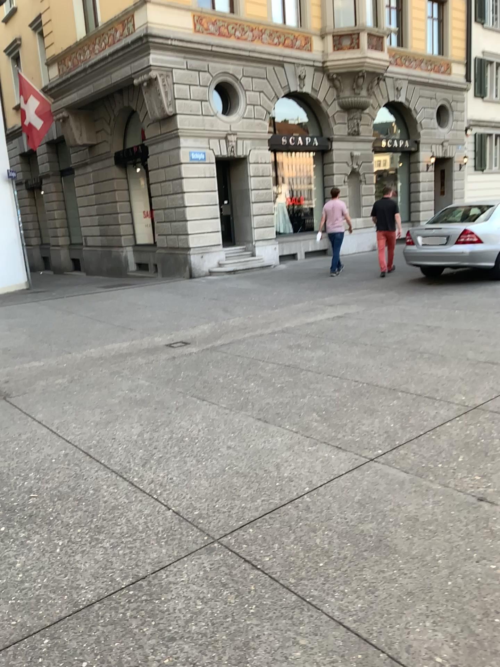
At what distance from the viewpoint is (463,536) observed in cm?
240

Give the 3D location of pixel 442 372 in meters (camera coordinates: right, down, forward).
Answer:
(1.61, 0.35, 4.68)

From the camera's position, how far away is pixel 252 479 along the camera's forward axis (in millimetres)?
3088

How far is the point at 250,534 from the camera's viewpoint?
2547mm

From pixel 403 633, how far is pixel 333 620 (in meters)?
0.24

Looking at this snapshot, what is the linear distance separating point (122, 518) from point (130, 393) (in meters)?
2.17

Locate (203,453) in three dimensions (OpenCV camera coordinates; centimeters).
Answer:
(-30, 77, 350)

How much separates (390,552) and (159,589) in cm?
97

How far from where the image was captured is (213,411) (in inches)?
168

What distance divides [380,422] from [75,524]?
205cm

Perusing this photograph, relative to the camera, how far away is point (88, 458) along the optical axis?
140 inches

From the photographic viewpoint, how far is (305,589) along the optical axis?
2.15 meters

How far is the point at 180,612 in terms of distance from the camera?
2.09m

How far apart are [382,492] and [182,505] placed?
1028 mm

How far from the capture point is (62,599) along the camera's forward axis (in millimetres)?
2230

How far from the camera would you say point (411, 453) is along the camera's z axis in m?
3.25

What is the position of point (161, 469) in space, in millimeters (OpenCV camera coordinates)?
(-534, 819, 3312)
